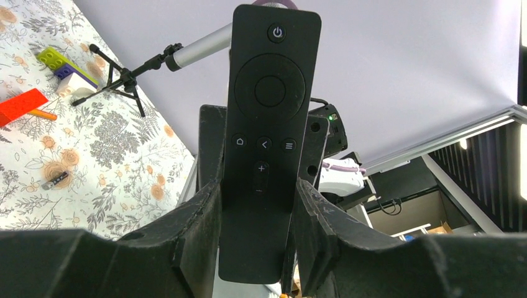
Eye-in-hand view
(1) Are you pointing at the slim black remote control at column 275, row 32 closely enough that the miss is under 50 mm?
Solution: No
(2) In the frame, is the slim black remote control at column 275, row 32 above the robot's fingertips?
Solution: Yes
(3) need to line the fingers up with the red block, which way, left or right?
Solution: Left
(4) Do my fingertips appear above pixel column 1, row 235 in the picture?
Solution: Yes
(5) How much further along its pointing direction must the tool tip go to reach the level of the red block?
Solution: 224 mm
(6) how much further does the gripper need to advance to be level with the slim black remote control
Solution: 33 mm
